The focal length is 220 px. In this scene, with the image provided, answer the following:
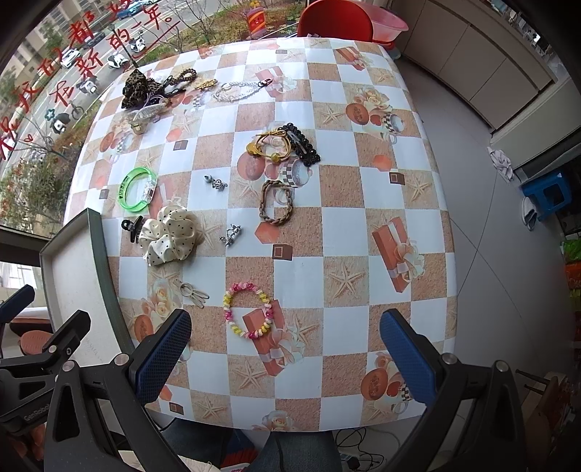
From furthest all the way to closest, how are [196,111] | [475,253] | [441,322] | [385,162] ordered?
[475,253]
[196,111]
[385,162]
[441,322]

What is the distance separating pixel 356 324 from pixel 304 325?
70 mm

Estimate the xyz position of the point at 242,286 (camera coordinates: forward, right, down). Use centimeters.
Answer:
(27.6, -5.4, 4.9)

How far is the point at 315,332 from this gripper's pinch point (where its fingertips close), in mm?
166

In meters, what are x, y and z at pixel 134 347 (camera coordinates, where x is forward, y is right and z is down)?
(0.270, -0.240, 0.159)

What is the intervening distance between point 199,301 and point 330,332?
179 millimetres

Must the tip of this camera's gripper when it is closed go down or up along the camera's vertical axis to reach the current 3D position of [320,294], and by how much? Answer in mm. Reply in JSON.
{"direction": "down", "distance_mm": 23}

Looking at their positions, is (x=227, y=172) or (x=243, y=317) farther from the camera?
(x=227, y=172)

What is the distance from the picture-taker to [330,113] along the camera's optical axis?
319 mm

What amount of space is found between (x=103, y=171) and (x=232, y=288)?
35.8cm

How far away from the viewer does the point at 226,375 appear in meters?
0.266

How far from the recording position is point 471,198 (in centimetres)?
87.6

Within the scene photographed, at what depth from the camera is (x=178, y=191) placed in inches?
12.03

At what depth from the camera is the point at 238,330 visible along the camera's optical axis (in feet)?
0.891

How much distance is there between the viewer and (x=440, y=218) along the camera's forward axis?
280 millimetres

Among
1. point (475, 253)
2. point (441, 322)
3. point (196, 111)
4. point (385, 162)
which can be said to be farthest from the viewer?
point (475, 253)

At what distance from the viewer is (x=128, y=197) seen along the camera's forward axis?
30.7cm

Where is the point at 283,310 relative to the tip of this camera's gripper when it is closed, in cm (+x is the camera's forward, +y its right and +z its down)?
(14.9, -0.3, 4.4)

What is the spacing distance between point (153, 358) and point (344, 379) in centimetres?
27.1

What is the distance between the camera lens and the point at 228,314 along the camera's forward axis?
274mm

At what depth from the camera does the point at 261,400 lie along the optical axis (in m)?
0.259

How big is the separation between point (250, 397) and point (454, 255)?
1.206ft

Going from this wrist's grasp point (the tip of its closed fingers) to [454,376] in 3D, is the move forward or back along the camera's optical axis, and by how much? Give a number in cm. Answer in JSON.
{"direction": "back", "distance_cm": 7.7}

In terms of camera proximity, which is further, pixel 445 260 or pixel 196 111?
pixel 196 111

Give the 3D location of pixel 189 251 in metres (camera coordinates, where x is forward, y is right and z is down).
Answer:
(0.284, -0.128, 0.005)

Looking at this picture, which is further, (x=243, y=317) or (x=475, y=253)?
(x=475, y=253)

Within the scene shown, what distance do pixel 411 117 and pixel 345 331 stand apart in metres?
0.382
